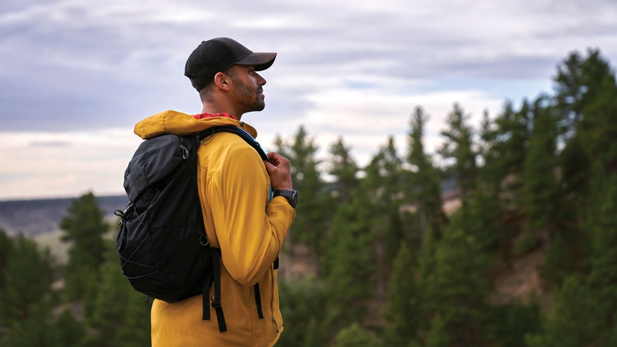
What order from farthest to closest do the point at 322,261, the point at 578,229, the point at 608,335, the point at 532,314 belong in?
1. the point at 322,261
2. the point at 578,229
3. the point at 532,314
4. the point at 608,335

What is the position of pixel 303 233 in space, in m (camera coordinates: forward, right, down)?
(63.16, -0.54, 6.35)

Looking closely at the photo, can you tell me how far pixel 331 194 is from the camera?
65.6 metres

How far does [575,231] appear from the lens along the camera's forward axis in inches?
1964

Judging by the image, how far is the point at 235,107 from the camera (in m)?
3.25

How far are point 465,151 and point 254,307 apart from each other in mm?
59434

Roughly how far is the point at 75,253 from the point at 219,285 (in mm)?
62414

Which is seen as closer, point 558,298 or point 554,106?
point 558,298

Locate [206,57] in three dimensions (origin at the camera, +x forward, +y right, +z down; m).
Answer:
(3.14, -0.54, -0.61)

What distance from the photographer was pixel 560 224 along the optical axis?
50.4m

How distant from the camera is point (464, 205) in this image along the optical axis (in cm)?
4506

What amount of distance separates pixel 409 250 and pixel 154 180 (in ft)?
164

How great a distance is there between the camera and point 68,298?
55969 millimetres

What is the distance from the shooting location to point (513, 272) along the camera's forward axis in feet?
171

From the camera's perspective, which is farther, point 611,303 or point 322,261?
point 322,261

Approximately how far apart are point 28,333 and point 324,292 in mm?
22861

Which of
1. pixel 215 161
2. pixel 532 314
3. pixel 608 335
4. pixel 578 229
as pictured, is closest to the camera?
pixel 215 161

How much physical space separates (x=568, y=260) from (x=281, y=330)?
48.2 meters

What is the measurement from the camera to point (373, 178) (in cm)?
5862

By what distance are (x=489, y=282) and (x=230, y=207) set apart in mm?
42452

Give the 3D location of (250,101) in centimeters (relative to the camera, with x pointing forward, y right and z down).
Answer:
(325, -32, -39)

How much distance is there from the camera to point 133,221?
9.65ft
